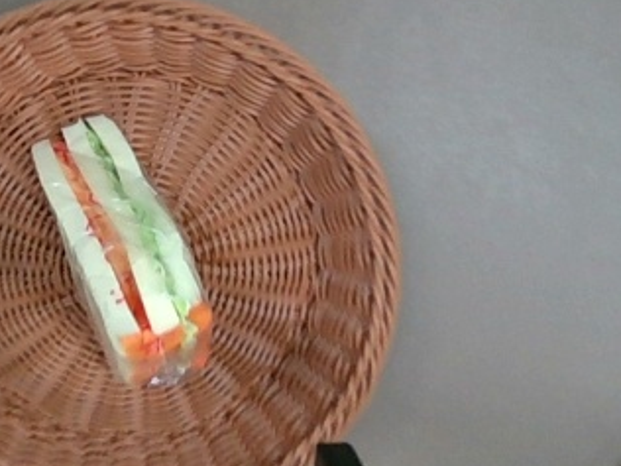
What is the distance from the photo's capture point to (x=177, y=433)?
454mm

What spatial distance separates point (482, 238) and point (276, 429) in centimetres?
16.7

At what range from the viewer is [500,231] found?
0.478 metres

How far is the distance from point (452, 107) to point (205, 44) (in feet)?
0.509

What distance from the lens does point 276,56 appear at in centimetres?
38.4

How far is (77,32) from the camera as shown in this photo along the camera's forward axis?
37.0cm

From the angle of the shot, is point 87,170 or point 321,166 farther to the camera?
point 321,166

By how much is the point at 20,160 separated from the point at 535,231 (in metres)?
0.305

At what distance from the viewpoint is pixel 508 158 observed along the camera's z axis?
1.540ft

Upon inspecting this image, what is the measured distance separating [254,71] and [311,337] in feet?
0.516

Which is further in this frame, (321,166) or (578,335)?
(578,335)

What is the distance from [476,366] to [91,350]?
23.6cm

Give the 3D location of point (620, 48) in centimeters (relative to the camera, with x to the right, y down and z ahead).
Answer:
(17.5, -10.7, 46.7)

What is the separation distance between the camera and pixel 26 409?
43.7cm

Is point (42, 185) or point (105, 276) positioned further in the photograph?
point (42, 185)

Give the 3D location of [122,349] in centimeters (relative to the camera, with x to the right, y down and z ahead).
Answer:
(-8.1, 5.0, 32.2)

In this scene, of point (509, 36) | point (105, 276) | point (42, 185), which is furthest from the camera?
point (509, 36)

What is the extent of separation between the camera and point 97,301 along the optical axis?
1.071ft

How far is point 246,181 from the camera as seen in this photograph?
1.406 feet

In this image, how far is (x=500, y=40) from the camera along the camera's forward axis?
0.454 metres

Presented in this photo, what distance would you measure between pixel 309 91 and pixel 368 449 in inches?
9.26

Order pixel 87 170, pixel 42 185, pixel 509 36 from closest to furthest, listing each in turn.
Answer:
pixel 87 170
pixel 42 185
pixel 509 36

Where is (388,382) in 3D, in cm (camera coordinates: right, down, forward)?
(4.6, 9.1, 48.7)
